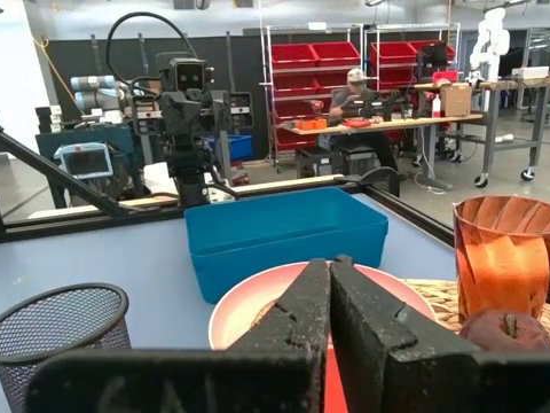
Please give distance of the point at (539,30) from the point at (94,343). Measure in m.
about 6.06 metres

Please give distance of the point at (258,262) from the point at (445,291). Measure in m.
about 0.21 metres

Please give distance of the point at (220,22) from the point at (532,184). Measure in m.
about 3.96 metres

